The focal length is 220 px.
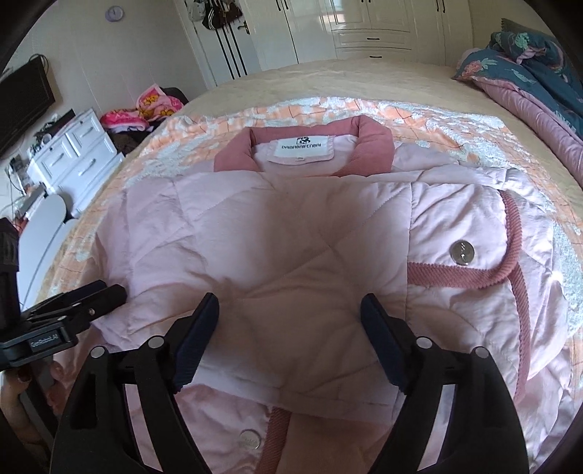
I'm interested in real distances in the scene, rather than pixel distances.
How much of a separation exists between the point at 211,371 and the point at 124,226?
0.613 feet

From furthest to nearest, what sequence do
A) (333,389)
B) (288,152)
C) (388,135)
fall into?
(288,152), (388,135), (333,389)

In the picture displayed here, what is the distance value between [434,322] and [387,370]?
38 millimetres

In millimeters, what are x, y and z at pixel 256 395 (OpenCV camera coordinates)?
(-17, 77, 90)

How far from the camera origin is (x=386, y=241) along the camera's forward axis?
0.120 m

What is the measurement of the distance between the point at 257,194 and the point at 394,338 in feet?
0.406

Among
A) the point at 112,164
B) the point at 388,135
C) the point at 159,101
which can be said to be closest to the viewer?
the point at 388,135

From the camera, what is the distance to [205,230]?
0.472 feet

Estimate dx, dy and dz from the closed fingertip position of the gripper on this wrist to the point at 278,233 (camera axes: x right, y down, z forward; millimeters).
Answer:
(-8, -40, 3)

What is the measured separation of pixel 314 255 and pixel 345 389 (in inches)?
2.89

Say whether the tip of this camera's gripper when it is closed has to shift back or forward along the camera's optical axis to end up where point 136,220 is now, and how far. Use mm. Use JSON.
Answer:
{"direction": "forward", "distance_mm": 57}

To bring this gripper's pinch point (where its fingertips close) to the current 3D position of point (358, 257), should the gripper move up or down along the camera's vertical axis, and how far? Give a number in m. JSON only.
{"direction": "up", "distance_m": 0.026}

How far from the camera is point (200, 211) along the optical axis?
0.158m

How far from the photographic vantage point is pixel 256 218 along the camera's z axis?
0.462ft

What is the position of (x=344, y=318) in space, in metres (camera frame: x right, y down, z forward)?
(0.026, 0.038, 0.102)

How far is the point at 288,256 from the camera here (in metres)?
0.126

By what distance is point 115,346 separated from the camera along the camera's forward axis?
0.356 feet

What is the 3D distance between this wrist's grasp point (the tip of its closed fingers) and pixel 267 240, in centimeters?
3.9

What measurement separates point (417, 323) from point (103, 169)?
5.371 feet

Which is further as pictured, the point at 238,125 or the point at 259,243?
the point at 238,125

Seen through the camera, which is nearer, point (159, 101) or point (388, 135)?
point (388, 135)

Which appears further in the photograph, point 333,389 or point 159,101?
point 159,101

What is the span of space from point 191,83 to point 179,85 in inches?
11.42

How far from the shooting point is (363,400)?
7.9 cm

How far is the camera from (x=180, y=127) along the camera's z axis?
48.1cm

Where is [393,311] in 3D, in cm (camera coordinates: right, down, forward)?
(5.2, 3.6, 9.9)

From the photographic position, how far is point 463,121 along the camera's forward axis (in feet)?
1.044
